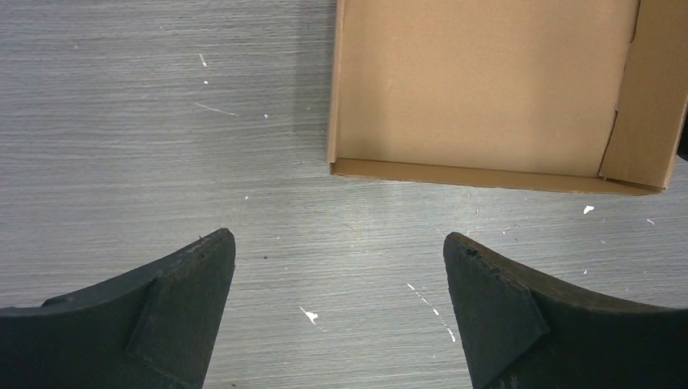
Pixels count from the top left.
[request] Say whether the arm needs to shift left or right to align with the plain brown corrugated cardboard box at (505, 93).
[reply] Right.
[request] Distance the end effector must still advance to draw level with the plain brown corrugated cardboard box? No need to be exact.
[reply] 7 in.
